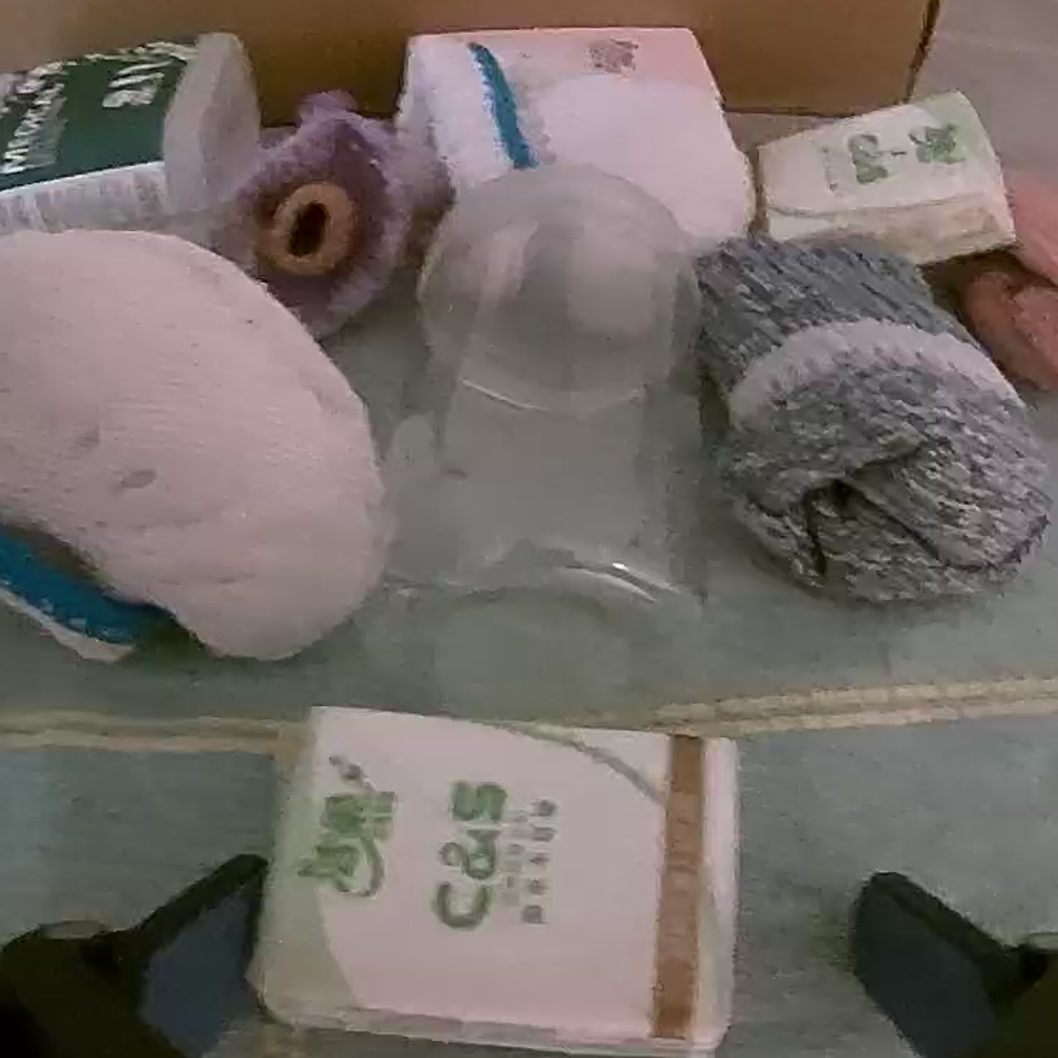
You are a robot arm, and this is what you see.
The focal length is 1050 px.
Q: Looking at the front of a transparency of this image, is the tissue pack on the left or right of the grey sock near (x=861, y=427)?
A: Left
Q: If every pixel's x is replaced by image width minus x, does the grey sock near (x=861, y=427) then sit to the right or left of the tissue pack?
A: Left
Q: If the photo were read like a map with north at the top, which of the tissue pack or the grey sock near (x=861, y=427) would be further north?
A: The grey sock
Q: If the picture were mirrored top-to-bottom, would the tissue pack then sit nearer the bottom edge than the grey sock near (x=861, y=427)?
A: No
